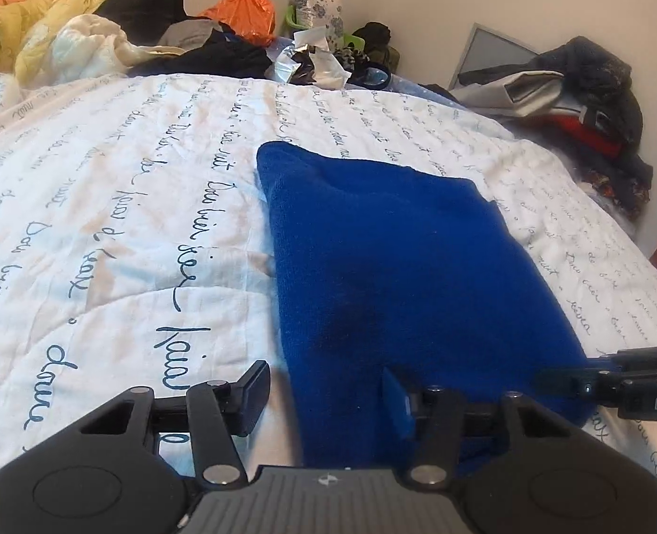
Input: how far past point [466, 217] is point [601, 186], depth-wise
1) 58.4 cm 2) 109.2 cm 3) 31.3 cm
Output: 2)
Input: is point [433, 443] further away than 4 cm from cam
1) Yes 2) No
Output: 1)
Input: By how much does the camera's distance to point [308, 22] exceed its distance to point [546, 444]?
1) 197.3 cm 2) 363.1 cm
Output: 1)
Input: Identify the one closer to the camera: point [410, 210] or point [53, 93].
1) point [53, 93] 2) point [410, 210]
Output: 2)
Input: How long would a straight line from point [410, 210] to point [546, 444] be?
1) 21.1 cm 2) 8.0 cm 3) 13.0 cm
Output: 1)
